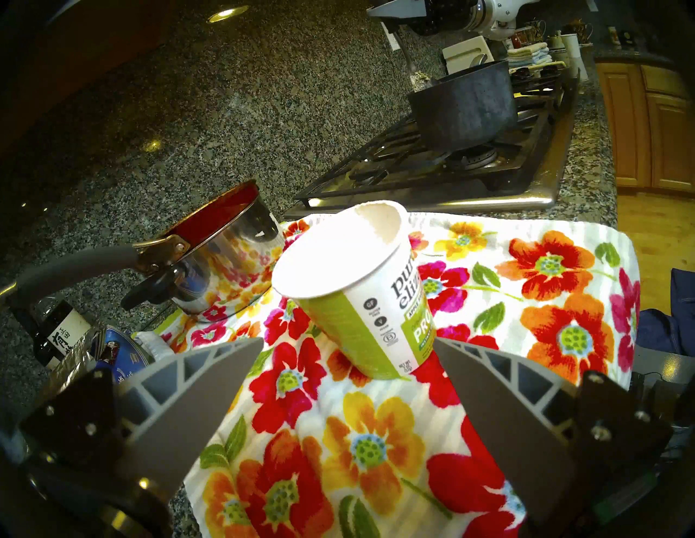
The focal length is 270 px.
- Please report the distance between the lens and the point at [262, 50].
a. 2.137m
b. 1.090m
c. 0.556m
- c
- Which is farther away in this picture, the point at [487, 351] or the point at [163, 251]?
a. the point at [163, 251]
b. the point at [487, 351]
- a
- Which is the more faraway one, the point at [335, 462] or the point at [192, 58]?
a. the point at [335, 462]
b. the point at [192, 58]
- b
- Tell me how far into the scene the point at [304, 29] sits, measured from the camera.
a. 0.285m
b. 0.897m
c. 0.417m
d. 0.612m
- d
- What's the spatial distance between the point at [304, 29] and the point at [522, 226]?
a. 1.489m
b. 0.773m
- b
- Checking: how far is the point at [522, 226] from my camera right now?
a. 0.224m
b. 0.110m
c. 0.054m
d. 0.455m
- a
